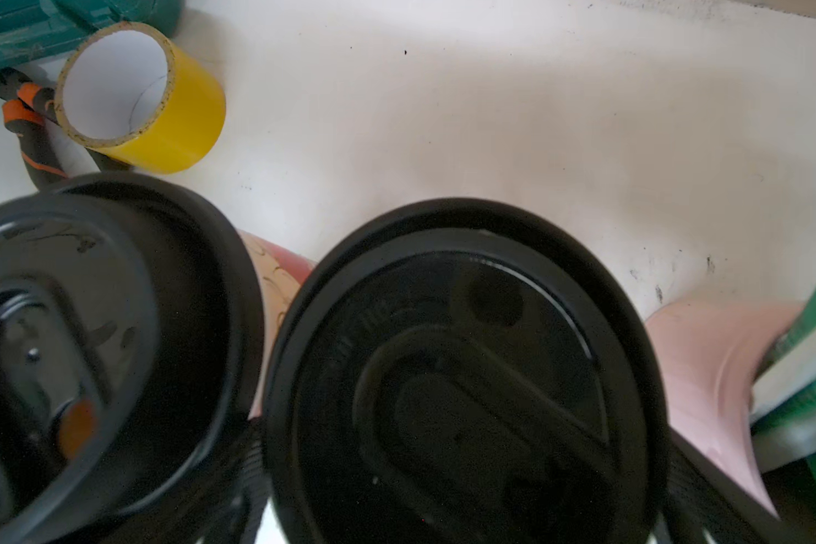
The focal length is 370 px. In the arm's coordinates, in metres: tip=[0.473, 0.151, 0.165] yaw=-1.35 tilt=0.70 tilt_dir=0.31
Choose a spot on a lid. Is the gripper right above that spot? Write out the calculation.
Lid: pixel (88, 306)
Where the gripper would land: (470, 371)
Error right in the picture ~ -0.079 m
Error up in the picture ~ 0.030 m
Picture right, in the arm's axes = (cos(yaw), sin(yaw)) = (cos(-1.35), sin(-1.35)) = (0.219, -0.976)
Picture up, in the arm's axes = (-sin(yaw), cos(yaw)) = (0.976, 0.219)
Move = error right * picture right + error up * picture up = -0.079 * (0.219, -0.976) + 0.030 * (0.976, 0.219) = (0.012, 0.084) m
Target = tip + move = (0.473, 0.151) + (0.012, 0.084) = (0.485, 0.235) m
Length of the move = sqrt(0.012**2 + 0.084**2) = 0.085 m
Lined up (within 0.02 m)? 0.085 >= 0.02, so no
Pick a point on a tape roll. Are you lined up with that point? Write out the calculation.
Tape roll: pixel (140, 102)
Where the gripper would land: (470, 371)
Error right in the picture ~ -0.263 m
Error up in the picture ~ 0.188 m
Picture right, in the arm's axes = (cos(yaw), sin(yaw)) = (cos(-1.35), sin(-1.35)) = (0.219, -0.976)
Picture up, in the arm's axes = (-sin(yaw), cos(yaw)) = (0.976, 0.219)
Move = error right * picture right + error up * picture up = -0.263 * (0.219, -0.976) + 0.188 * (0.976, 0.219) = (0.126, 0.298) m
Target = tip + move = (0.473, 0.151) + (0.126, 0.298) = (0.599, 0.449) m
Length of the move = sqrt(0.126**2 + 0.298**2) = 0.324 m
Lined up (within 0.02 m)? 0.324 >= 0.02, so no
